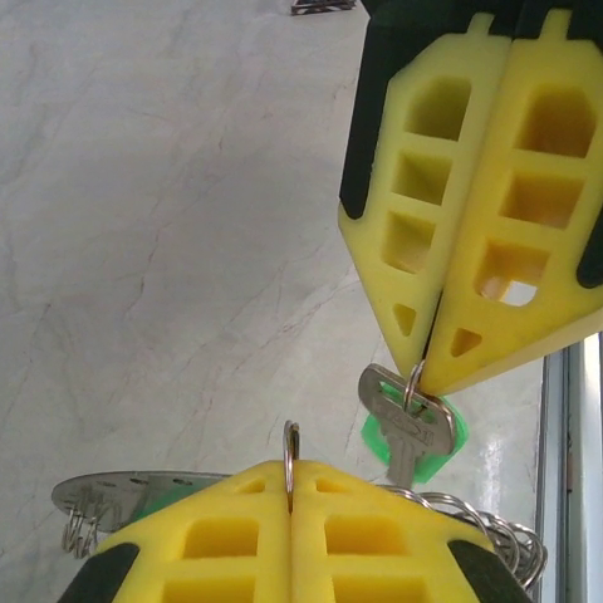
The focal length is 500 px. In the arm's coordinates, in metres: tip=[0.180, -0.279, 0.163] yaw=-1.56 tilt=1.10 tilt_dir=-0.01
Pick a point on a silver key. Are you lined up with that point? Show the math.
Silver key: at (406, 425)
Spot straight below the gripper: (277, 590)
Offset right in the picture ≈ 0.026 m
Offset up in the picture ≈ 0.016 m
Picture right, in the arm's axes = (cos(yaw), sin(yaw)) = (cos(-1.56), sin(-1.56)) = (0.011, -1.000)
Picture up, in the arm's axes = (-sin(yaw), cos(yaw)) = (1.000, 0.011)
Move = offset right × picture right + offset up × picture up = 0.026 × (0.011, -1.000) + 0.016 × (1.000, 0.011) = (0.016, -0.026) m
Target = tip + move = (0.180, -0.279) + (0.016, -0.026) = (0.196, -0.305) m
Length of the move = √(0.016² + (-0.026)²) = 0.031 m
Lined up (within 0.02 m)? 0.031 ≥ 0.02, so no
